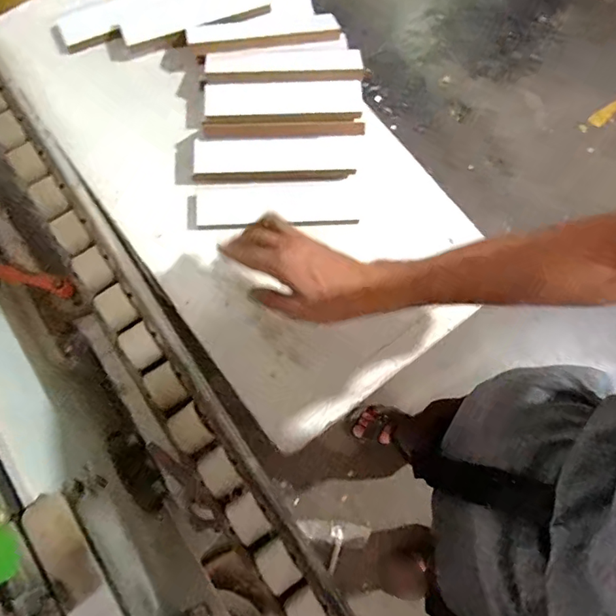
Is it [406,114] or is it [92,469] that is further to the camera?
[406,114]

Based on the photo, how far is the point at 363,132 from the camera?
1.957ft

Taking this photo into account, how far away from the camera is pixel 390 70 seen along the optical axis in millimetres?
1555

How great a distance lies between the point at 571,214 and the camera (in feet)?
5.16

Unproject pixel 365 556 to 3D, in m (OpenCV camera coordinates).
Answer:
(0.138, 0.592, 1.201)

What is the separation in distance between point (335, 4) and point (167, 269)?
1641mm

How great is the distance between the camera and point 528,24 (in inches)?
63.91

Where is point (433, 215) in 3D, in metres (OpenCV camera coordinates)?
(0.153, -0.112, 0.606)

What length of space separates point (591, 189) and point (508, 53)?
51.6 centimetres

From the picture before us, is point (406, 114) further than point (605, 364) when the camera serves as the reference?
Yes

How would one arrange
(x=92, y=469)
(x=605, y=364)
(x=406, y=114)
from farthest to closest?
(x=406, y=114) > (x=605, y=364) > (x=92, y=469)

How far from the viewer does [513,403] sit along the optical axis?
43.3 cm

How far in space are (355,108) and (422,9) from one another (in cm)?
120.4

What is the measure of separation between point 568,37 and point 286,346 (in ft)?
5.49

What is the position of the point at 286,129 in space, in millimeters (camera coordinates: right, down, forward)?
(-27, -217, 607)

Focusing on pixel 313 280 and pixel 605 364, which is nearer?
pixel 313 280

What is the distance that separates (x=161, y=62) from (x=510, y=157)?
4.209 ft

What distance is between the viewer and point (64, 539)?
0.40 meters

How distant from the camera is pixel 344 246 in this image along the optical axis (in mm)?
604

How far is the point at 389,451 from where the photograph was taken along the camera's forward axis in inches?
50.35

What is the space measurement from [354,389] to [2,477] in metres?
0.34

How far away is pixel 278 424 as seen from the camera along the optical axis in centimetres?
54.3

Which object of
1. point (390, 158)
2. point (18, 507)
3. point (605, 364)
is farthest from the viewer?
point (605, 364)
